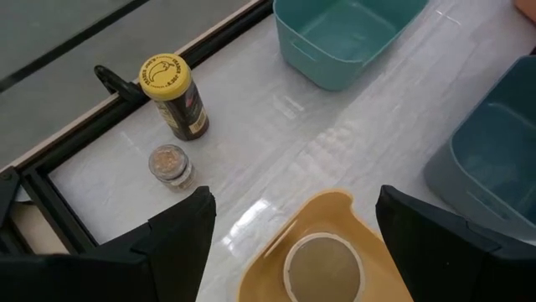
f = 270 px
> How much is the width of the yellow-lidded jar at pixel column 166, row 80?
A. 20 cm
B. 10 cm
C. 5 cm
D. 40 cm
C.
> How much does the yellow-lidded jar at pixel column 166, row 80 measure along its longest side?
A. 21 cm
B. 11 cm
B.
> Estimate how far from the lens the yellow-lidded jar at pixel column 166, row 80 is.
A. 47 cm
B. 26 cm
B.
